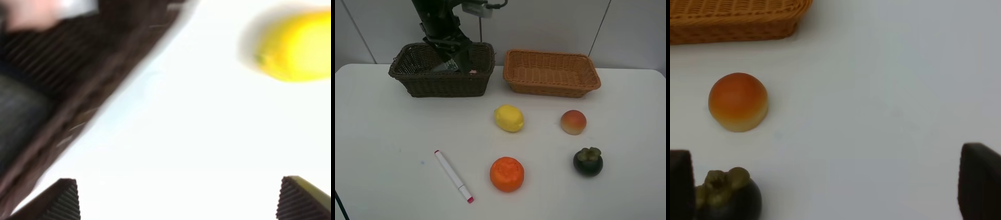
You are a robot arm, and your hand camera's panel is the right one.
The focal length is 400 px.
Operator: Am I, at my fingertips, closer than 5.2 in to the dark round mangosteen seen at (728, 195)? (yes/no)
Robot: No.
